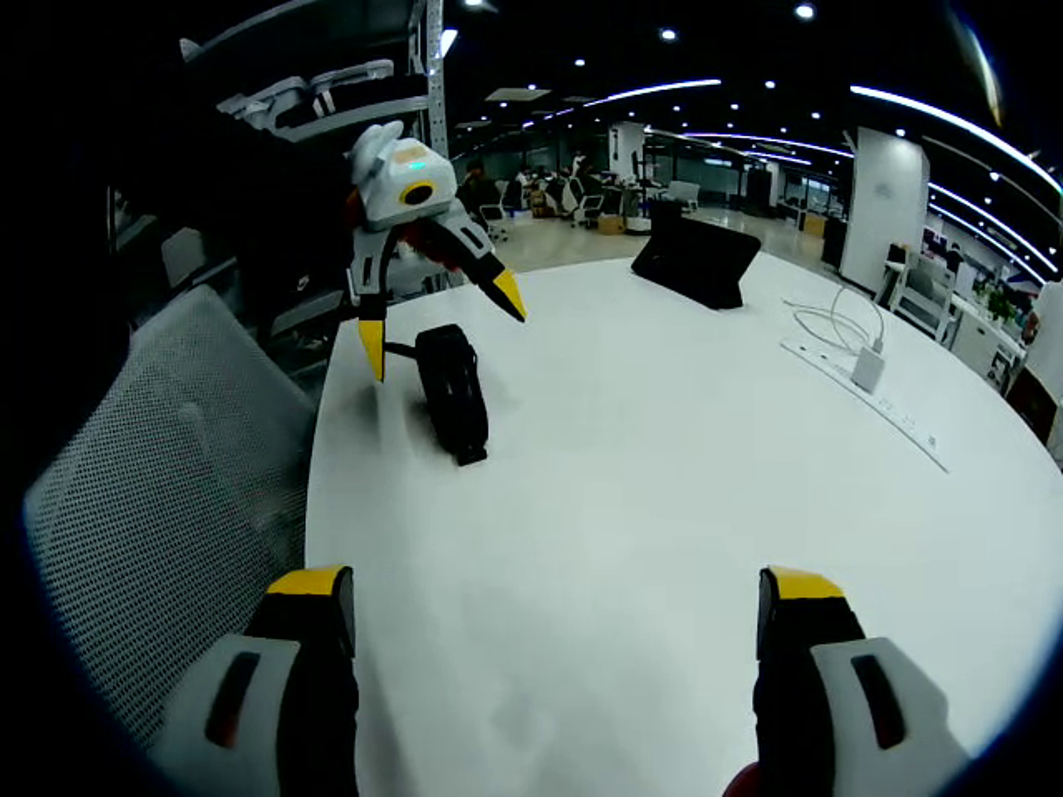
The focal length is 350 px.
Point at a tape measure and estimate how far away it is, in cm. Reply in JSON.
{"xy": [452, 391], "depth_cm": 25.7}
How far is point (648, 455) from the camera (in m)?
0.27
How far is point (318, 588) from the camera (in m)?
0.08
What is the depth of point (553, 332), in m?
0.45
